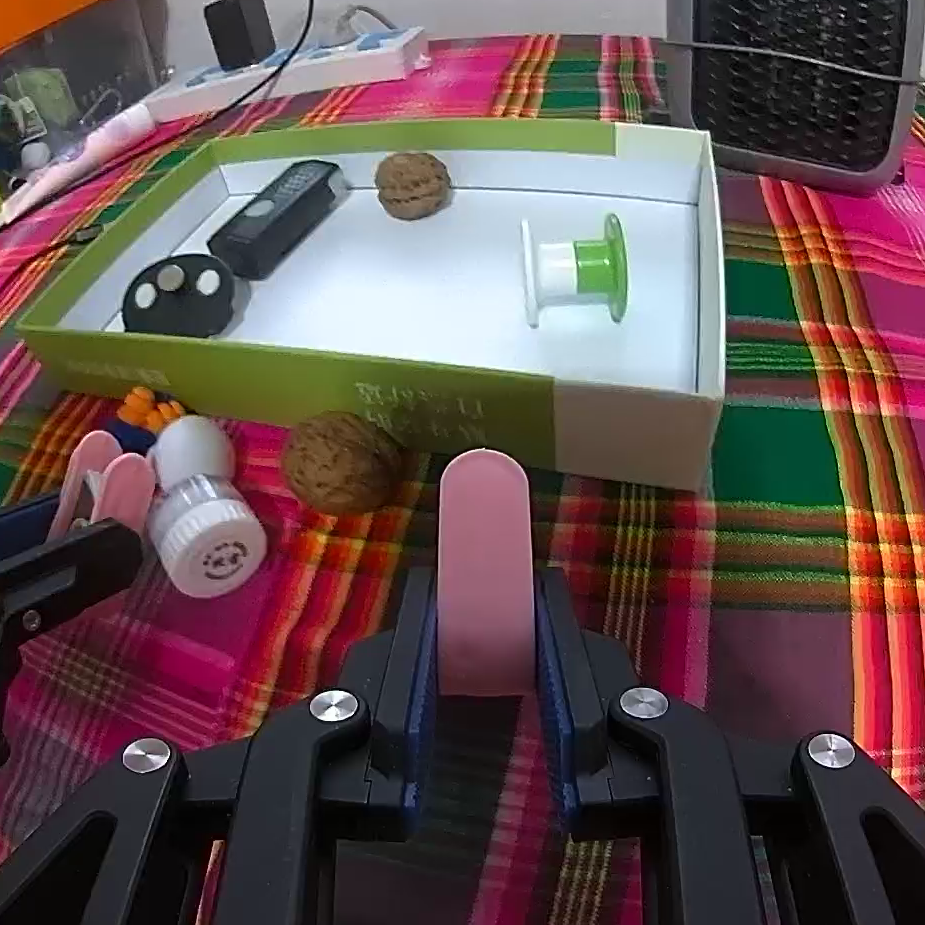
- If a depth image from this camera shows near things brighter, would the pink clip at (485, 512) appear darker than the grey heater?
[A] no
[B] yes
- [A] no
- Which way should I push the grey heater to get it closer to the pink clip: left or right, from the camera's view?
[A] right
[B] left
- [B] left
- Sliding the pink clip straight sideways in the image until it meets the grey heater, which direction would it travel: right or left?
[A] left
[B] right
- [B] right
- Moving your eyes upward from the bottom of the picture, which do you hit first: the pink clip or the grey heater?
[A] the pink clip
[B] the grey heater
- [A] the pink clip
